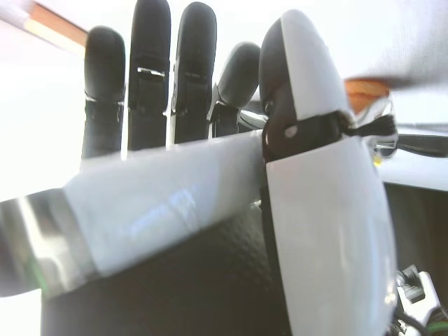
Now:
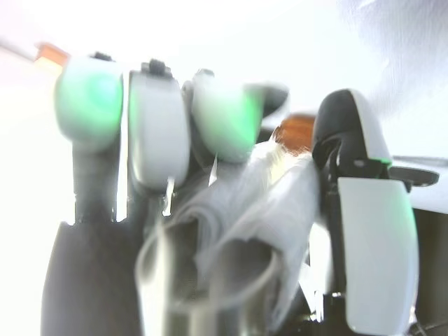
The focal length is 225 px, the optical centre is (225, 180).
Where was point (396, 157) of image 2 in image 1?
[419, 125]
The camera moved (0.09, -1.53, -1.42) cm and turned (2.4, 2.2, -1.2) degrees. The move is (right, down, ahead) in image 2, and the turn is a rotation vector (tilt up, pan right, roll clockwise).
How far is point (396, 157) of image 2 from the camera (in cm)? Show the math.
Same point in image 1: (419, 125)
Lens distortion: too large to triangulate
Depth ≈ 23.5 cm
